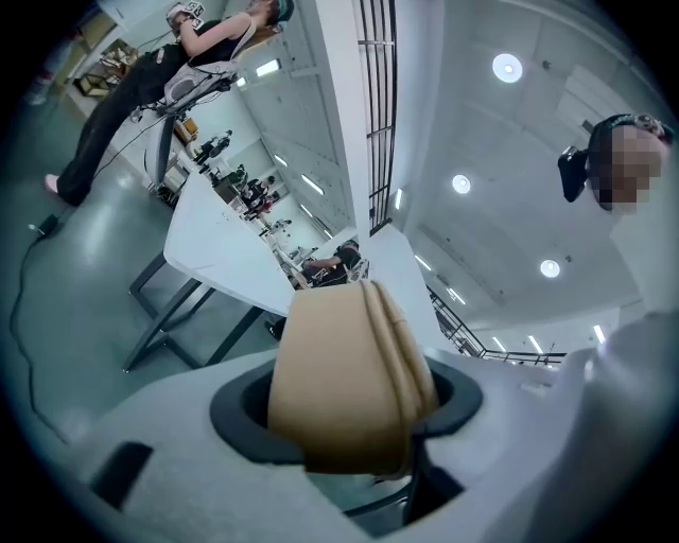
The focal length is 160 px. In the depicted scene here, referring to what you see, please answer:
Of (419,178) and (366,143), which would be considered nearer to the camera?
(366,143)

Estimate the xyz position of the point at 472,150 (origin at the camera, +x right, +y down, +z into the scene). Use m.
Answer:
(3.187, -2.936, 2.769)

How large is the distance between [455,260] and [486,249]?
71.30 inches

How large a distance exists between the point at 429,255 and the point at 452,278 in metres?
1.723

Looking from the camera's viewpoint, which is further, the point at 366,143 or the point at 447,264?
the point at 447,264

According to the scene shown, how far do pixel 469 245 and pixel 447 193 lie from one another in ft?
7.344

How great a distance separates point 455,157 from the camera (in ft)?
10.792

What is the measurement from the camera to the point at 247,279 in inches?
17.80

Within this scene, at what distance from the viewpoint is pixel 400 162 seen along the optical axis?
3832 mm

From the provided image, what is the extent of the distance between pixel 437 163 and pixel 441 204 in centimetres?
157.8

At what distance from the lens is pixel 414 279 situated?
14.997ft

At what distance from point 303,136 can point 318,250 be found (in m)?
3.085

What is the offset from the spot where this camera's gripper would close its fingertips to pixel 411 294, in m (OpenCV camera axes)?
(1.938, 0.688, 4.284)

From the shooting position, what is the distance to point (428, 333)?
151.30 inches

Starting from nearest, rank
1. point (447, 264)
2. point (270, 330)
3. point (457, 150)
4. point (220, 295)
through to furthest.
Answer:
point (220, 295), point (270, 330), point (457, 150), point (447, 264)

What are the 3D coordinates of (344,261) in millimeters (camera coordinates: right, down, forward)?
(9, -81, 1789)

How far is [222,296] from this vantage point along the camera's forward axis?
4.653 ft

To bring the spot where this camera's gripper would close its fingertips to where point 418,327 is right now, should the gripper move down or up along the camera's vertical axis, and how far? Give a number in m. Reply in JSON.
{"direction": "down", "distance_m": 1.527}

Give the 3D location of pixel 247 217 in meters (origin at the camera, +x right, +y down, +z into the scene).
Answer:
(-1.560, -0.828, 2.331)

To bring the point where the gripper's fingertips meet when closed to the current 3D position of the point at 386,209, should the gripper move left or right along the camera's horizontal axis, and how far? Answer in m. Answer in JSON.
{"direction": "right", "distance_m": 1.402}

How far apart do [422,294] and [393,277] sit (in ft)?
3.290

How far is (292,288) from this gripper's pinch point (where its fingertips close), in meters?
0.851

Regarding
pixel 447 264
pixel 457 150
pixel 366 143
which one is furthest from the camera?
pixel 447 264

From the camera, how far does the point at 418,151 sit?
12.111ft

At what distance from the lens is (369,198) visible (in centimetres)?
398.6

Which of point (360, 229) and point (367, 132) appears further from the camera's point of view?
point (360, 229)

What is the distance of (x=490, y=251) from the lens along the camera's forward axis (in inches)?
177.23
